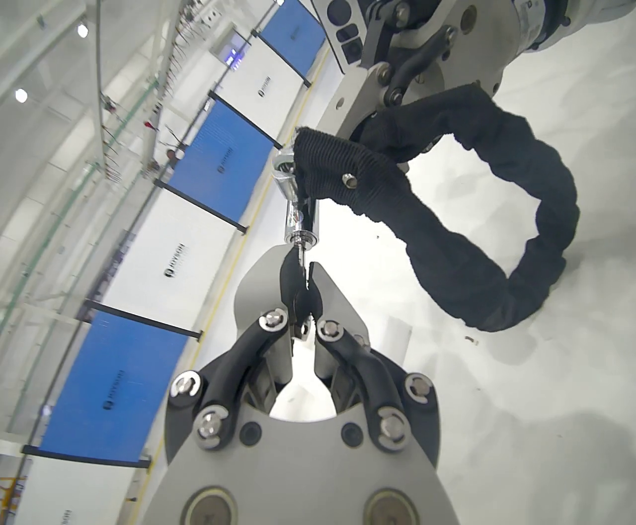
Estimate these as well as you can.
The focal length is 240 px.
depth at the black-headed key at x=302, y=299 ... 12 cm
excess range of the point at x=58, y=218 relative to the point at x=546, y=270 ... 384 cm
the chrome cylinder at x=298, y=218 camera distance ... 13 cm
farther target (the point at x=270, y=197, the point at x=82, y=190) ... the point at x=82, y=190
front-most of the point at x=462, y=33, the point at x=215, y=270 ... the point at x=462, y=33
